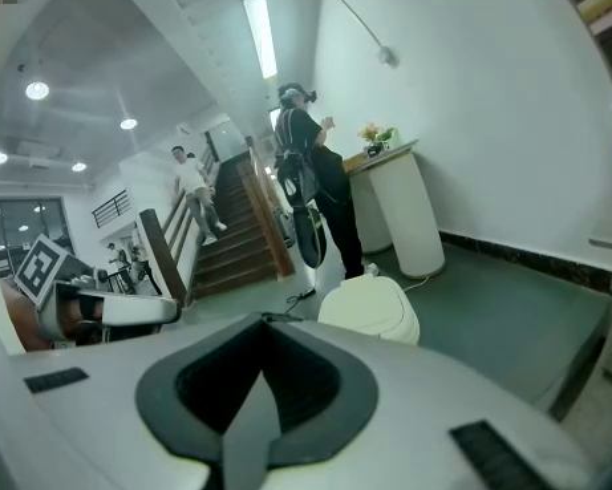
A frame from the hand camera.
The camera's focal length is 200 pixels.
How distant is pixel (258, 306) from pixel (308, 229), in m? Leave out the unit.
0.87
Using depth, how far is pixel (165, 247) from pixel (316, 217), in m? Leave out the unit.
2.05
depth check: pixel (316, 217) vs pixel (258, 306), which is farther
pixel (258, 306)
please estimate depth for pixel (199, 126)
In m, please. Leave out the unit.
5.09
